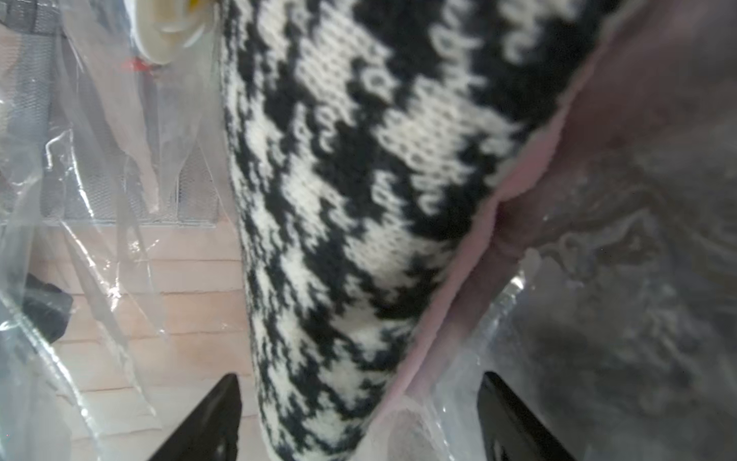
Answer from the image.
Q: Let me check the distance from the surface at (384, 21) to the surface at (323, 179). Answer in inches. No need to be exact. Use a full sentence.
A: The surface at (323, 179) lies at a distance from the surface at (384, 21) of about 1 in.
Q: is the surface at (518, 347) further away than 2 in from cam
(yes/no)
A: yes
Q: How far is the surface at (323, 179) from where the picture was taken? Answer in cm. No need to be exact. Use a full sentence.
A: The distance from the camera to the surface at (323, 179) is 6 cm.
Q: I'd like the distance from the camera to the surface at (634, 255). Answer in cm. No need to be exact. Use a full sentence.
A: The range from the camera to the surface at (634, 255) is 7 cm.
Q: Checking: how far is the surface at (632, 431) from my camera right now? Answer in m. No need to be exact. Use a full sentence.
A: The camera sees the surface at (632, 431) at a depth of 0.07 m.
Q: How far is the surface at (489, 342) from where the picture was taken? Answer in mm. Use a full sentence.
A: From the lens, the surface at (489, 342) is about 113 mm away.
